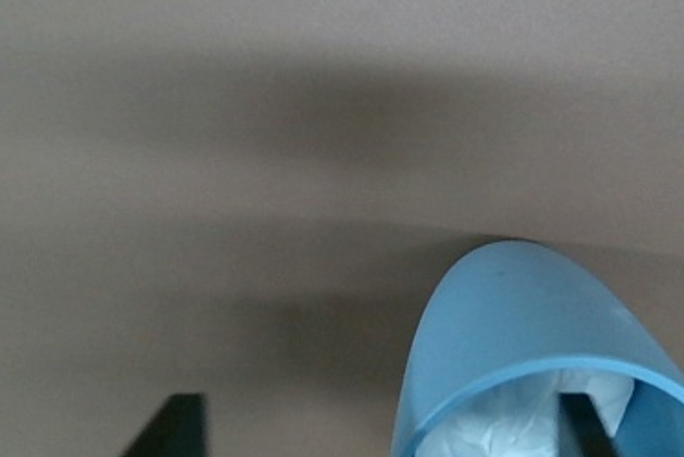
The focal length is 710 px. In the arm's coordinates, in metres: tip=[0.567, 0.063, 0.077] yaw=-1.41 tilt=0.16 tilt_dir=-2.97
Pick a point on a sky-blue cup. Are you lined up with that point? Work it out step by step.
Sky-blue cup: at (516, 311)
Going straight down, the gripper lands at: (381, 418)
Error right in the picture ≈ 0.032 m
Error up in the picture ≈ 0.019 m
Picture right, in the arm's axes = (cos(yaw), sin(yaw)) = (cos(-1.41), sin(-1.41)) = (0.160, -0.987)
Picture up, in the arm's axes = (-sin(yaw), cos(yaw)) = (0.987, 0.160)
Move = error right * picture right + error up * picture up = 0.032 * (0.160, -0.987) + 0.019 * (0.987, 0.160) = (0.024, -0.029) m
New position = tip + move = (0.567, 0.063) + (0.024, -0.029) = (0.591, 0.034) m
Length of the move = sqrt(0.024^2 + (-0.029)^2) = 0.038 m
Lined up (within 0.02 m)? 0.038 >= 0.02, so no
